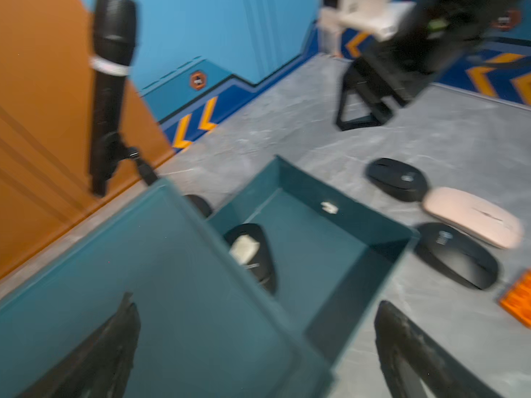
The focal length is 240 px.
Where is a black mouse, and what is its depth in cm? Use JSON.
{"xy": [448, 249], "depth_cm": 31.4}
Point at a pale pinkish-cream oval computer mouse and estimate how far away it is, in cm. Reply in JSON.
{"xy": [465, 210], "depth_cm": 34.4}
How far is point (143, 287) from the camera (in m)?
0.164
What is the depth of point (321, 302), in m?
0.265
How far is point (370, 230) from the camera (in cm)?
27.8
